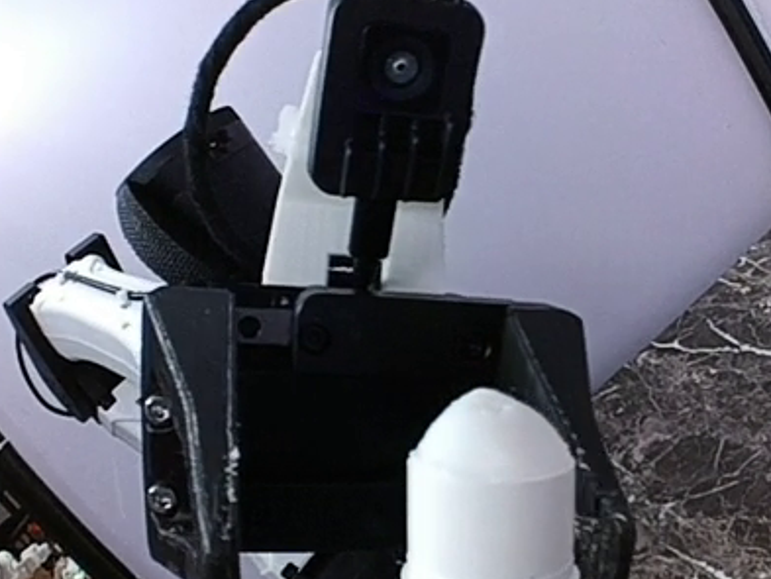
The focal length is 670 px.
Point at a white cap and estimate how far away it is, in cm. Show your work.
Location: (489, 466)
Edge pixels: (409, 501), (573, 501)
Span in pixels = 573 - 409 = 164 px
Physical span ≈ 2.0 cm
Distance from the camera = focal length · physical span / span in pixels = 670 · 2.0 / 164 = 8.2 cm
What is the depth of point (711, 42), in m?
0.799
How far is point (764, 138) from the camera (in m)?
0.842
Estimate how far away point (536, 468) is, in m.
0.077
